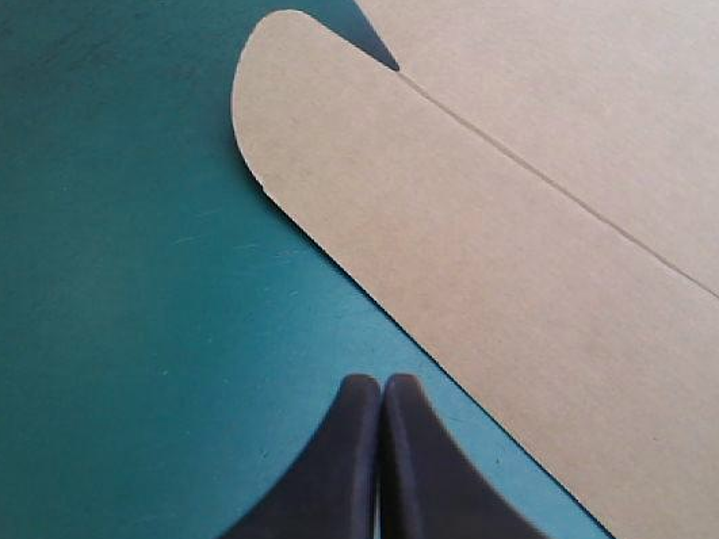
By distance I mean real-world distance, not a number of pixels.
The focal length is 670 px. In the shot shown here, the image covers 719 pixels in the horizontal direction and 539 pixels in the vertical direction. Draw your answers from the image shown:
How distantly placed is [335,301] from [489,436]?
0.306 feet

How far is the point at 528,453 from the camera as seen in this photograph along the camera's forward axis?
26.9 centimetres

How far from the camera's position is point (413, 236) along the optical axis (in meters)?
0.340

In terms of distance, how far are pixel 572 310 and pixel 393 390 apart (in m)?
0.220

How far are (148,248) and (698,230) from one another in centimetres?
27.6

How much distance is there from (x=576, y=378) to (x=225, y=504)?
153mm

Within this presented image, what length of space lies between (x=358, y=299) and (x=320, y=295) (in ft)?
0.060

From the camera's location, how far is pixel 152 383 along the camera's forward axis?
290 mm

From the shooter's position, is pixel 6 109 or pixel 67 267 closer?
pixel 67 267

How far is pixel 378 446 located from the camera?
9.9cm

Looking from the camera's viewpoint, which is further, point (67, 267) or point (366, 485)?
point (67, 267)

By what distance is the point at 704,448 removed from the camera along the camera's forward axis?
270 millimetres

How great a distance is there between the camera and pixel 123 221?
1.145ft

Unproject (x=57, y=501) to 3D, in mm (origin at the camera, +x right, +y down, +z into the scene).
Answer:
(-114, 88, 261)

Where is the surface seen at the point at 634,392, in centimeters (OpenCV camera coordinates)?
(11.6, 5.2, 28.5)

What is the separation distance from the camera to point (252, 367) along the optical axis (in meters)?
0.294

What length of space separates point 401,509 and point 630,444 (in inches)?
8.72

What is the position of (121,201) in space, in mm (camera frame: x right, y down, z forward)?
(-126, -36, 358)

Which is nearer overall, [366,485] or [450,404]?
[366,485]

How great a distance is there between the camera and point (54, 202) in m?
0.358

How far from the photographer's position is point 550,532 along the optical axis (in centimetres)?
25.1

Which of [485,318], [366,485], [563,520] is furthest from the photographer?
[485,318]

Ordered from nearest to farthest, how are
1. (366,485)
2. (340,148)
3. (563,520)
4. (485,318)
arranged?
(366,485) < (563,520) < (485,318) < (340,148)
